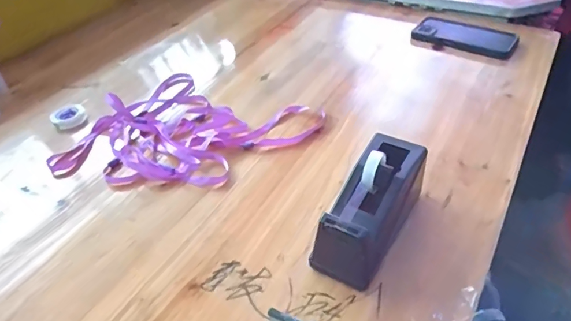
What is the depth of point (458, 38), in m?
0.78
